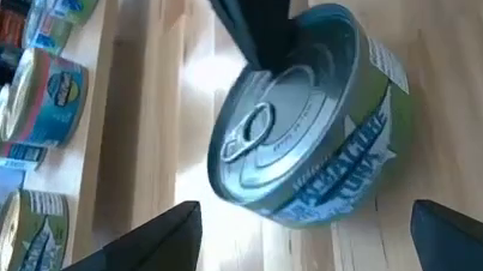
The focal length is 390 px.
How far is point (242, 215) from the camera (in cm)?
21.3
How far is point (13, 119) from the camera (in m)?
0.311
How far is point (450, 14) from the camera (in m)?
0.147
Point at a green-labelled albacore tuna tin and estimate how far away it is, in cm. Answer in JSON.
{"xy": [312, 131], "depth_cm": 12.6}
